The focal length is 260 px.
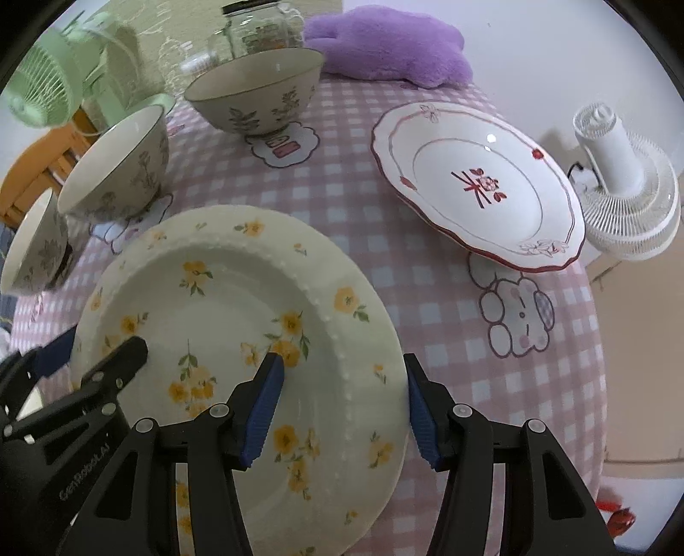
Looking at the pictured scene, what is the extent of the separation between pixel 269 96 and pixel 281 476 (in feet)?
0.767

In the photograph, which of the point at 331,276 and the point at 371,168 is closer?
the point at 331,276

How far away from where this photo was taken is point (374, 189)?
177 millimetres

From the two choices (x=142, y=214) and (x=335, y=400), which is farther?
(x=142, y=214)

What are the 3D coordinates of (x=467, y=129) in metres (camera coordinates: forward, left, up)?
(0.184, -0.115, 0.147)

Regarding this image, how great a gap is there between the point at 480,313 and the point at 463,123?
0.566 ft

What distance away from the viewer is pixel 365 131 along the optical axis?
205 millimetres

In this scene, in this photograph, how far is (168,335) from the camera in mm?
132

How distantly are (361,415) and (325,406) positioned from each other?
1.8cm

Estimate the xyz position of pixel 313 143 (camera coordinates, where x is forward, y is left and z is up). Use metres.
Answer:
(0.200, 0.023, 0.128)

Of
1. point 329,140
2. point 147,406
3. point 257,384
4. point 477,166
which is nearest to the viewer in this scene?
point 257,384

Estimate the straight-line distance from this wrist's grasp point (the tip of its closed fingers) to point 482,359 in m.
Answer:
0.079

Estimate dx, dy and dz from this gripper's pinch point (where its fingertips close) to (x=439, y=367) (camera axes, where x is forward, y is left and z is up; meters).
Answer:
(0.001, -0.052, -0.003)

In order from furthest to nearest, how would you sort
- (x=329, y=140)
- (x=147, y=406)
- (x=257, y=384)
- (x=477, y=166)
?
(x=329, y=140) > (x=477, y=166) > (x=147, y=406) > (x=257, y=384)

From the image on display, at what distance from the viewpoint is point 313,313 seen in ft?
0.366

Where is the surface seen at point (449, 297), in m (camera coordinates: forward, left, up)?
(0.145, -0.064, -0.002)

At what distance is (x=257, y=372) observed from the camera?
0.099 metres

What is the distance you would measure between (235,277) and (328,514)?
0.123 meters

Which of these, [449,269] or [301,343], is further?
[449,269]

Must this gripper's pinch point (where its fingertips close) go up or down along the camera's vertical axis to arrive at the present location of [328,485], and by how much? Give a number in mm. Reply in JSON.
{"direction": "down", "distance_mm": 42}

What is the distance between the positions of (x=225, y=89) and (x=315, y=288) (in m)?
0.231

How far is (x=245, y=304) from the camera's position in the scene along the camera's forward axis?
0.133m

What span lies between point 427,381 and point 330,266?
6.4 centimetres

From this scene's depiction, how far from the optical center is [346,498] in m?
0.082

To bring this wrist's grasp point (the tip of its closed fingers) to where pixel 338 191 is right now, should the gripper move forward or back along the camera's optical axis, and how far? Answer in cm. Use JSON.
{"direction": "forward", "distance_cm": 4.8}

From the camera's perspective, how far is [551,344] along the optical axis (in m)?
0.130

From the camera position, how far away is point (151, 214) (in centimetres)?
18.2
